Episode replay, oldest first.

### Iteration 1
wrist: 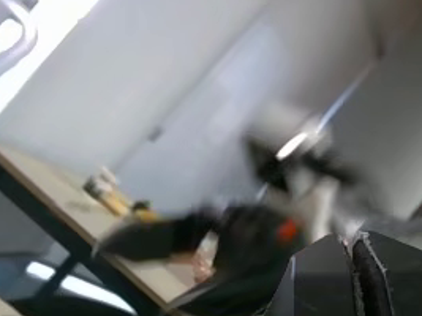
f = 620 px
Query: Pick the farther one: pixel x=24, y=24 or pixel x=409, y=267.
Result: My answer is pixel x=24, y=24.

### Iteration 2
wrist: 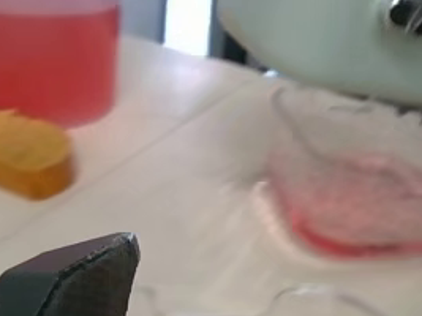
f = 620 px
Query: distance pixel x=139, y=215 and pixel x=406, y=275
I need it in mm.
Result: About 192 mm.
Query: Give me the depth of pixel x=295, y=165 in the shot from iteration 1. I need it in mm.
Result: Pixel x=295, y=165 in the shot from iteration 1 sits about 326 mm away.
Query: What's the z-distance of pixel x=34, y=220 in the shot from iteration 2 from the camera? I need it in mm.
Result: That's 433 mm.
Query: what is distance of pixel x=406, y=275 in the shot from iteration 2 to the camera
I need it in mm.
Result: 412 mm from the camera.
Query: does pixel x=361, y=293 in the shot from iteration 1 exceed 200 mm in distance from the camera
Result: no
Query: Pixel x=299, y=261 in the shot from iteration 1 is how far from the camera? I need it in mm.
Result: Depth: 78 mm.
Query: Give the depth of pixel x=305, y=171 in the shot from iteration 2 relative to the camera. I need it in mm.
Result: 484 mm or so.
